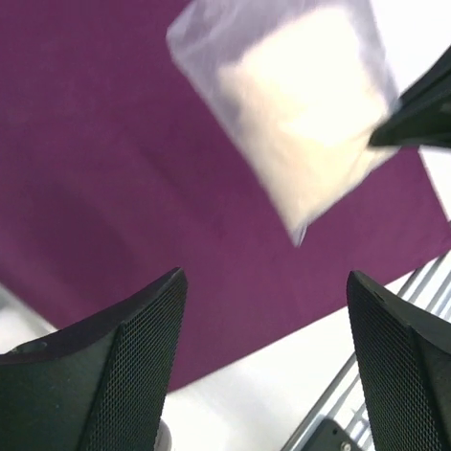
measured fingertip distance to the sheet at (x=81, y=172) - 0.304 m.
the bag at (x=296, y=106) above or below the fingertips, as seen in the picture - Above.
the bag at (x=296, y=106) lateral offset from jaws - Right: 0.013 m.
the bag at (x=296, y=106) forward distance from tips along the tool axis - 0.071 m.
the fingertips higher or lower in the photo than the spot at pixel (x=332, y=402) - Higher.
